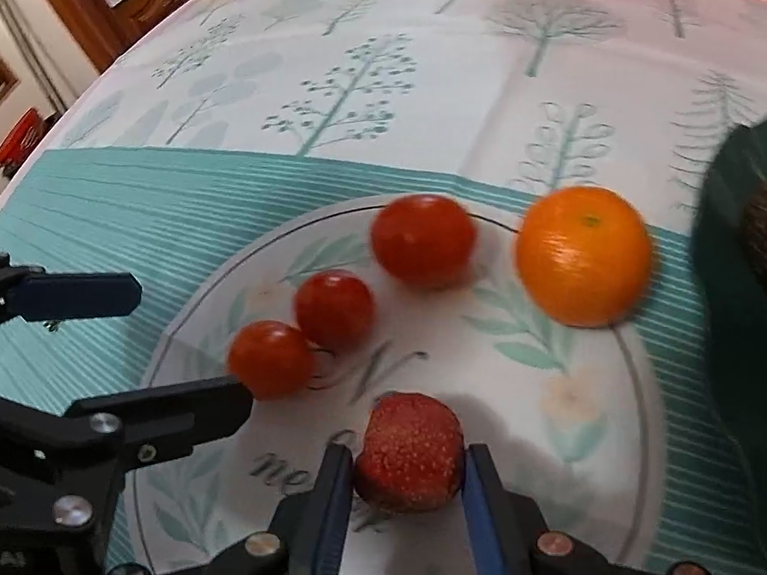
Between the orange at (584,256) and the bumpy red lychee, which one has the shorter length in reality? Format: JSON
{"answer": "bumpy red lychee"}
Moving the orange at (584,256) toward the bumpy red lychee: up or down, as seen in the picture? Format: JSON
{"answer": "down"}
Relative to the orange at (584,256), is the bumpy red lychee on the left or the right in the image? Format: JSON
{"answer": "left"}
